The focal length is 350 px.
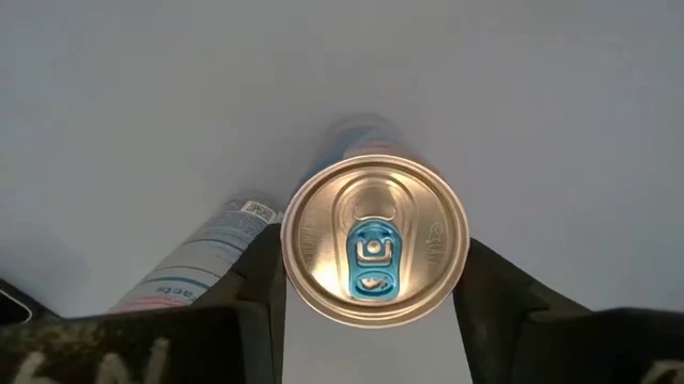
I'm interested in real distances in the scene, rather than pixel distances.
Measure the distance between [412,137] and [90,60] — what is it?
0.22 meters

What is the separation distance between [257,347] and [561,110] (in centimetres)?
23.9

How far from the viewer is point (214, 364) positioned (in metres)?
0.05

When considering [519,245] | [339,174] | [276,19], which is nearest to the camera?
[339,174]

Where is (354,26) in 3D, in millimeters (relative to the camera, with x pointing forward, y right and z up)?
(215, 6, 104)

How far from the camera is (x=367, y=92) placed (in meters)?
0.23

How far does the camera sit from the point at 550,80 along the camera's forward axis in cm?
22.0

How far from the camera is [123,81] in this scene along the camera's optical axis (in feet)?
0.75

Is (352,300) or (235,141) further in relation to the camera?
(235,141)

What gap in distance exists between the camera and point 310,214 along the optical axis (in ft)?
0.30

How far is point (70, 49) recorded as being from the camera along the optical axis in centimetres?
22.3

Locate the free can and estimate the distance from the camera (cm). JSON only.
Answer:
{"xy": [192, 266], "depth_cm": 15.5}

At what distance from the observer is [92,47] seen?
22.2cm

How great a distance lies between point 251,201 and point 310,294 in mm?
165

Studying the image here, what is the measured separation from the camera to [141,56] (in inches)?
8.81

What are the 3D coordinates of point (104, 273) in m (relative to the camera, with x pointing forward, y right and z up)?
(0.270, -0.188, -0.062)

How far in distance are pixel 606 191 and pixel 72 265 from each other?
0.40 metres

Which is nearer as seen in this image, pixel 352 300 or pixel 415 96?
pixel 352 300
